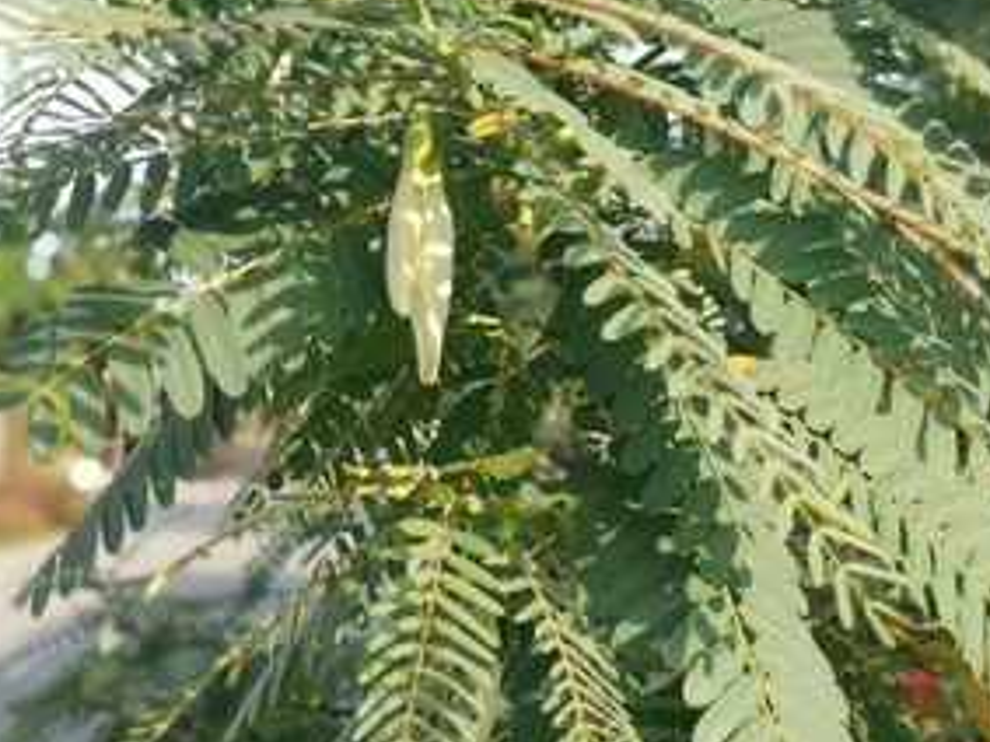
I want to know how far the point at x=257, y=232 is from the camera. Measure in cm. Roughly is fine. 81 cm
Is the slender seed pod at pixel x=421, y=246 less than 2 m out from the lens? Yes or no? yes
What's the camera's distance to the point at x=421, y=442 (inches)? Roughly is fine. 34 in
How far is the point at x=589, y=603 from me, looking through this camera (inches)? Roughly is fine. 32 in
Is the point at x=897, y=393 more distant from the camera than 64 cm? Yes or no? yes
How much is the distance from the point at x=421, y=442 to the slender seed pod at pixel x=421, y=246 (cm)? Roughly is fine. 12 cm
